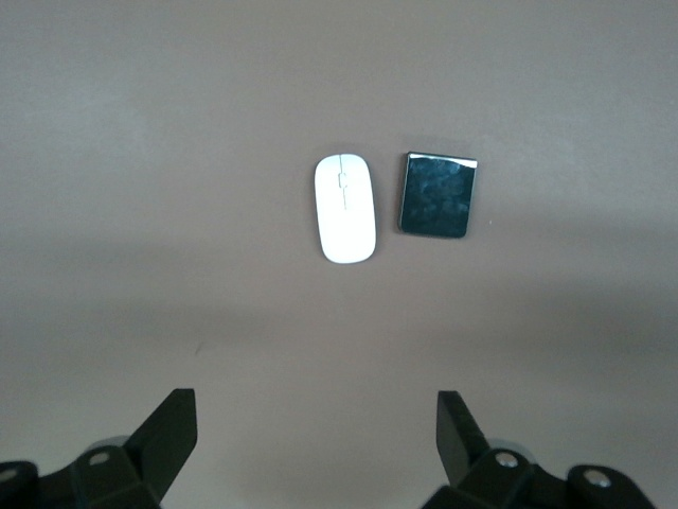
- Tell me: which way should the gripper move sideways to avoid the white mouse, left or right?
- left
- Lateral alignment with the phone: which direction should the gripper move?
- right
